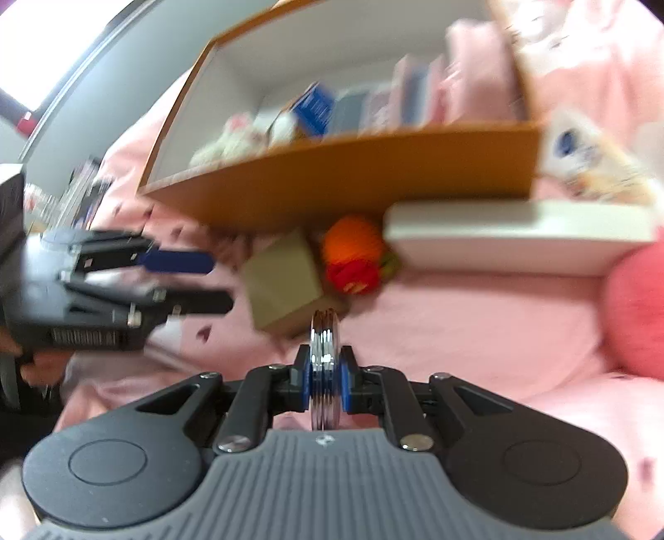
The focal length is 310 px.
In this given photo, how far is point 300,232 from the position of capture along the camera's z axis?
0.235 m

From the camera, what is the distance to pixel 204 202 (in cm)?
25.4

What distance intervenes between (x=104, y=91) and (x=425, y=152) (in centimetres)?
152.1

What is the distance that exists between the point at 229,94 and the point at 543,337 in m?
0.414

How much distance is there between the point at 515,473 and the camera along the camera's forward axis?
0.138ft

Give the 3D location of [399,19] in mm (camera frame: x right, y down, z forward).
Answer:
(76, -269, 231)

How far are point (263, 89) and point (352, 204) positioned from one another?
0.940 ft

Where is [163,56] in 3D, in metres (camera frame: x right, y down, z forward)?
(-0.776, -1.064, 1.043)

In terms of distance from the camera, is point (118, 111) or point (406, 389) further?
point (118, 111)

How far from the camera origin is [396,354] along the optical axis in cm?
20.0

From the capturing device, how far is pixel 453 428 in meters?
0.064

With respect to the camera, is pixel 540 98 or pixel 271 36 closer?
pixel 540 98

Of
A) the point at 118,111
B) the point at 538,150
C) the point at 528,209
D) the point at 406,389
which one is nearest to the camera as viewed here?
the point at 406,389

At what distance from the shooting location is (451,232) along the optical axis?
16.5cm

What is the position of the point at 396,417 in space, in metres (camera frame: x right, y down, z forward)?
(0.016, 0.031, 0.065)

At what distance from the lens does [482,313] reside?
0.592 ft

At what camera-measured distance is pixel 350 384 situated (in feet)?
0.301

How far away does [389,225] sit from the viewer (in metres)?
0.188

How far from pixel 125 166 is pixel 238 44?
0.218 m

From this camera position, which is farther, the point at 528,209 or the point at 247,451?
the point at 528,209

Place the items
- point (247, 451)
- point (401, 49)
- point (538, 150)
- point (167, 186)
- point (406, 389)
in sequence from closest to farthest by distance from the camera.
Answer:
1. point (247, 451)
2. point (406, 389)
3. point (538, 150)
4. point (167, 186)
5. point (401, 49)

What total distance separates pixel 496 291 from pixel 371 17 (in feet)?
0.957

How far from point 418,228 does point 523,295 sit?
0.082 m
